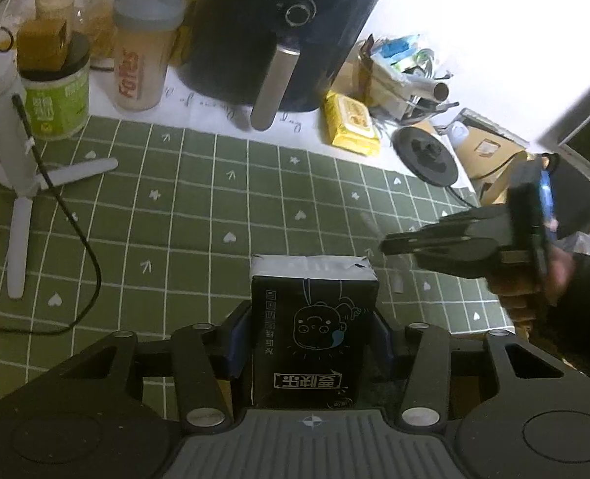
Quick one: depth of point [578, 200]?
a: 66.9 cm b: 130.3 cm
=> a: 66.9 cm
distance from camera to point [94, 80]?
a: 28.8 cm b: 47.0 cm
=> b: 47.0 cm
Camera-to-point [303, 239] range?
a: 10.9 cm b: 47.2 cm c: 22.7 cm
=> b: 47.2 cm
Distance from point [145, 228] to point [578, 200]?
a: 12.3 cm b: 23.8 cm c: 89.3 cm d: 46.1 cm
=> c: 89.3 cm
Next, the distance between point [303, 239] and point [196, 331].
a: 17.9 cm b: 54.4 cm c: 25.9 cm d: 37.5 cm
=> d: 37.5 cm
